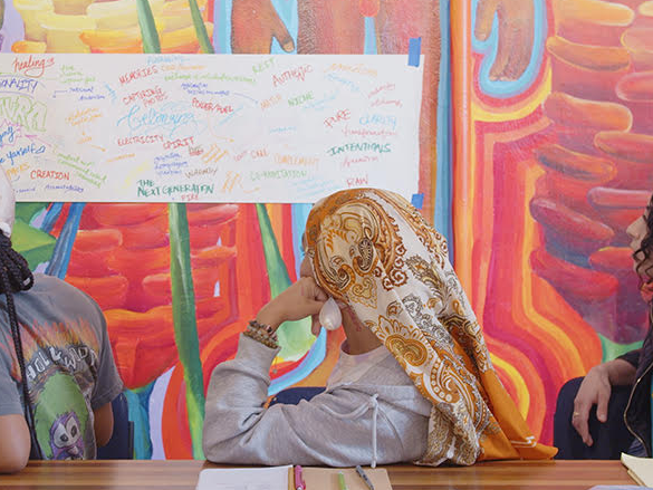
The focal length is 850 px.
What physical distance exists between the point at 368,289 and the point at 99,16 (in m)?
2.12

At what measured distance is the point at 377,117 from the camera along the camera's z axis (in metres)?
3.45

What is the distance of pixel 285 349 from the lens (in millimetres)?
3431

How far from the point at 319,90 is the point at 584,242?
122cm

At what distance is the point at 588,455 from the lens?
2.52 metres

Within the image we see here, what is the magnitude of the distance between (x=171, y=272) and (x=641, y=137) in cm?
194

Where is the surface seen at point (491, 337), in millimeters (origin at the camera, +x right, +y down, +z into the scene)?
(653, 371, 3542)

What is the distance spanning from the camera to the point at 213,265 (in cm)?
340

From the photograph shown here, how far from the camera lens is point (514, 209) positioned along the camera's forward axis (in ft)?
11.6

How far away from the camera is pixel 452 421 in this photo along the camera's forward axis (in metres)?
1.63

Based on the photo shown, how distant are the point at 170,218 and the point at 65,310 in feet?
4.57

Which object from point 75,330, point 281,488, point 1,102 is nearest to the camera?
point 281,488

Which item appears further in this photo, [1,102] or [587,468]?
[1,102]

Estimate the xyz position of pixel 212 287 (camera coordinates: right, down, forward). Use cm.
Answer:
(-46, 17, 341)

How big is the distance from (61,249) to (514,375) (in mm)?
1892

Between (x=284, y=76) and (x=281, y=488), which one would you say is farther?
(x=284, y=76)

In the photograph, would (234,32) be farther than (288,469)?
Yes

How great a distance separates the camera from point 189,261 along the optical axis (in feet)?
11.1

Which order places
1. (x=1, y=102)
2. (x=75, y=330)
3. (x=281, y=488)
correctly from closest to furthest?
1. (x=281, y=488)
2. (x=75, y=330)
3. (x=1, y=102)

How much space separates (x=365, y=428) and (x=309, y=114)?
6.54 feet

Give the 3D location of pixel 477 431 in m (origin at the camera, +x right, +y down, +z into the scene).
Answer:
(0.29, 0.36, 1.70)

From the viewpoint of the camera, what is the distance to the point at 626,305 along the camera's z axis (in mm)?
3604

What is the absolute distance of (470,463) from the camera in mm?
1672
